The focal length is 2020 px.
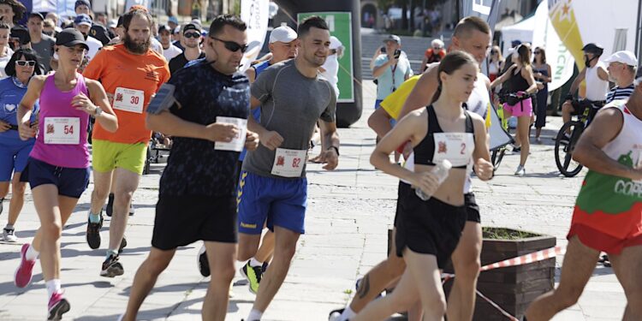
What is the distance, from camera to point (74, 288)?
13354 mm

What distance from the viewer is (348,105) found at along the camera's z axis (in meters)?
40.2

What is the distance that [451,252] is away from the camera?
32.0 feet

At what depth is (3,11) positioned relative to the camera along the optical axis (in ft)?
99.9

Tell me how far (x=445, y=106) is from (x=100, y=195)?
588 centimetres

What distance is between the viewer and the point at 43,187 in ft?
40.2

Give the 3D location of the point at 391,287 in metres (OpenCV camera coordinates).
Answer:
(0.42, 0.75, 12.00)

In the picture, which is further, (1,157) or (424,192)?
(1,157)

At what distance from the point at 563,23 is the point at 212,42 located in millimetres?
29713

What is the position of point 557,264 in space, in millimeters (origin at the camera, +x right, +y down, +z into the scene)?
(1896, 836, 16164)

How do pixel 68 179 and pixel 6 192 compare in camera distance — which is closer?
pixel 68 179

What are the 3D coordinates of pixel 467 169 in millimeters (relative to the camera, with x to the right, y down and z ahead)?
(722, 42, 9927)

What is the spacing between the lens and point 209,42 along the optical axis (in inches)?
399

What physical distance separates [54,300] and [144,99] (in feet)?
12.4

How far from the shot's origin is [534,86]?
99.6 feet

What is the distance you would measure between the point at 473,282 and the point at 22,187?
688cm

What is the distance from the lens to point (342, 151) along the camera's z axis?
32.3 metres

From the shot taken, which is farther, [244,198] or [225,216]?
[244,198]

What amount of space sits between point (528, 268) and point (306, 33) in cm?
185

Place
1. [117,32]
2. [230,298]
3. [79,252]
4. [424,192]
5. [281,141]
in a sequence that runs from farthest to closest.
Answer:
[117,32] > [79,252] > [230,298] > [281,141] > [424,192]

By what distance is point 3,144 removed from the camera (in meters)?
16.6

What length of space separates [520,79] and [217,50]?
21.2 metres

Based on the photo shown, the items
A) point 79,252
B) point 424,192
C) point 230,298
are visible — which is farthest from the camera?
point 79,252
